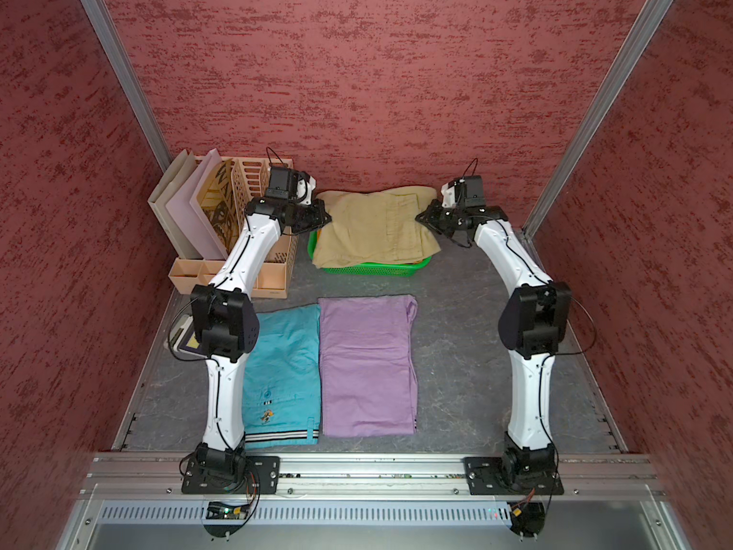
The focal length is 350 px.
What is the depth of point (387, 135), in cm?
98.6
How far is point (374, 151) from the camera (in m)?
1.027
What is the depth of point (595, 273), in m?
0.942
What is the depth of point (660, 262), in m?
0.753
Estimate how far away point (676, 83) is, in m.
0.720
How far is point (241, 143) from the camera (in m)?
1.007
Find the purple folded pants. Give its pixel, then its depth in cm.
(369, 361), 91.2 cm
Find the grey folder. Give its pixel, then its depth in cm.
(158, 202), 86.8 cm
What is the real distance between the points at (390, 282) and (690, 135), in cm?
74.5
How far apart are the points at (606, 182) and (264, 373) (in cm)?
101.5
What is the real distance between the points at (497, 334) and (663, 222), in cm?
46.0
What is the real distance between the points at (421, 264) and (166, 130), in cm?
82.0
